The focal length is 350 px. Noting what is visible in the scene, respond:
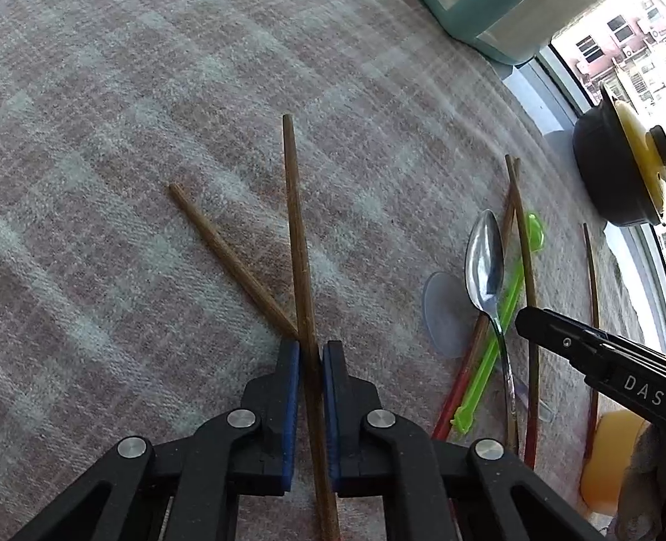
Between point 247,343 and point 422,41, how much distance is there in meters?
0.242

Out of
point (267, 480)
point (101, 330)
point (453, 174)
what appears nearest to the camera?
point (267, 480)

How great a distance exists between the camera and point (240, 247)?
0.419ft

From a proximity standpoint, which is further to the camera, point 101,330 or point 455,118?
point 455,118

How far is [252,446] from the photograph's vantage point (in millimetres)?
71

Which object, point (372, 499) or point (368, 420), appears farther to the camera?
point (372, 499)

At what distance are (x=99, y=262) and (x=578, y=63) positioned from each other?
570 mm

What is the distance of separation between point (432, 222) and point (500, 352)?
0.259ft

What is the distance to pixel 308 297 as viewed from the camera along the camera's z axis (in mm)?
131

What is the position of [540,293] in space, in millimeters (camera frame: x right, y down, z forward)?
(145, 16, 215)

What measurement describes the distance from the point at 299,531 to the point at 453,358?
10.8 centimetres

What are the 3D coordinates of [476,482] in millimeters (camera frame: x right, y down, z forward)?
(31, 45, 60)

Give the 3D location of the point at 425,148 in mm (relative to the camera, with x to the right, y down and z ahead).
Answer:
(54, -69, 188)

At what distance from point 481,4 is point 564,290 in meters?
0.225

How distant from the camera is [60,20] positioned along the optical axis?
103 millimetres

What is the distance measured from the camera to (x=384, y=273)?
15.5 centimetres

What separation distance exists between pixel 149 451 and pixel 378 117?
0.586 feet

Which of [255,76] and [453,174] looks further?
[453,174]

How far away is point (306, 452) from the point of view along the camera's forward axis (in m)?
0.123

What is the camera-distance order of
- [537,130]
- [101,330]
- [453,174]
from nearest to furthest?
[101,330]
[453,174]
[537,130]

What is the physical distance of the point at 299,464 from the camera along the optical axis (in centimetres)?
12.0

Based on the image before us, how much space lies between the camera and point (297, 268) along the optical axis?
13.2 centimetres

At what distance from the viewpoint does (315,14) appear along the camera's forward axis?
0.573ft
